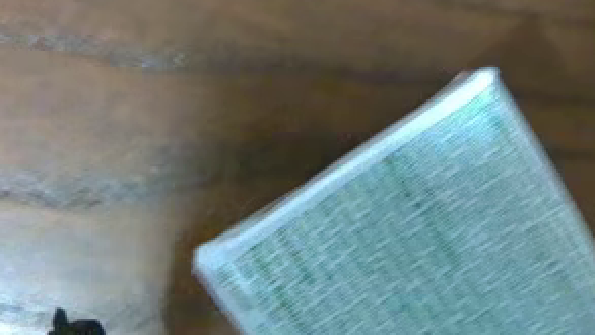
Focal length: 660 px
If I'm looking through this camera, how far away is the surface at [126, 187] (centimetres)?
11.9
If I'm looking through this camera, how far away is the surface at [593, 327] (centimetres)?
8.8
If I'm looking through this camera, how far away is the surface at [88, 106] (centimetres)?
11.8
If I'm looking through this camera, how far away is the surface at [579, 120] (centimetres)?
11.6
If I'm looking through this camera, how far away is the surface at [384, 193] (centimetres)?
8.8
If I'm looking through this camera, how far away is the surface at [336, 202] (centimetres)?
8.9
